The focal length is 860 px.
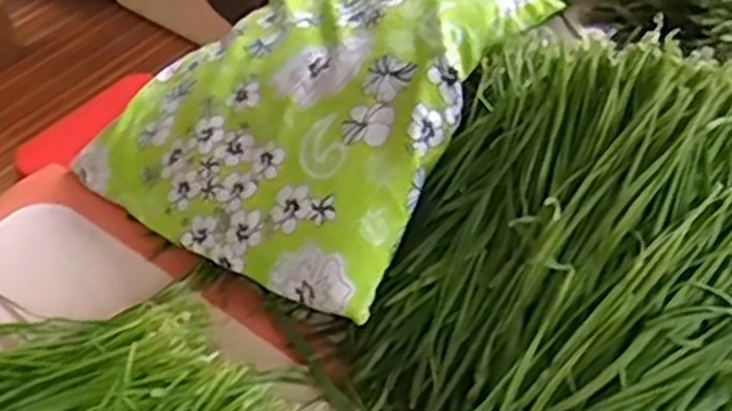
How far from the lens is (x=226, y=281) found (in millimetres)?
770

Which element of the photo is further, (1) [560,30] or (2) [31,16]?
(2) [31,16]

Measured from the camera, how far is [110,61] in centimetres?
210.7

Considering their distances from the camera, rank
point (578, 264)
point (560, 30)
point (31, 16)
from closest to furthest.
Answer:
point (578, 264) → point (560, 30) → point (31, 16)

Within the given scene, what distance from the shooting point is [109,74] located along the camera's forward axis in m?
2.027

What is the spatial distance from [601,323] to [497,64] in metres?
0.249

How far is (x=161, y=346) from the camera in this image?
65.5cm

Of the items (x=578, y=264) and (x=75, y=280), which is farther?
(x=75, y=280)

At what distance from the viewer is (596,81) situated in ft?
2.219

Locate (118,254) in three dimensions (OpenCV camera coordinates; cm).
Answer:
(-23.6, 4.6, 80.3)

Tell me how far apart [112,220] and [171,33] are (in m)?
1.485

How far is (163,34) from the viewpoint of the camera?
2.216m

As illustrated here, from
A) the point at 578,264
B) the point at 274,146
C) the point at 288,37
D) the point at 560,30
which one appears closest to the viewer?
the point at 578,264

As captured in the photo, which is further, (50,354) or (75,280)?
(75,280)

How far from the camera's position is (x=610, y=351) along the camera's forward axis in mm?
645

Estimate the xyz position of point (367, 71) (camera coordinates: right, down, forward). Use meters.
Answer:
(0.001, -0.115, 0.741)

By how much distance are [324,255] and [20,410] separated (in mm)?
265

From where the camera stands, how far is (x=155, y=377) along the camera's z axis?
0.650 metres

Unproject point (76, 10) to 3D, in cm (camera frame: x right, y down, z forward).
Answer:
(-75.8, -51.3, 219.4)

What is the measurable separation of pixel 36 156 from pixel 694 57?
910 millimetres

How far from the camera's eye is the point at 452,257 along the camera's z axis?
2.254ft

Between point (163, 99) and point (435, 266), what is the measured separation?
13.34 inches

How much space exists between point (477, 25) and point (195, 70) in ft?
0.952
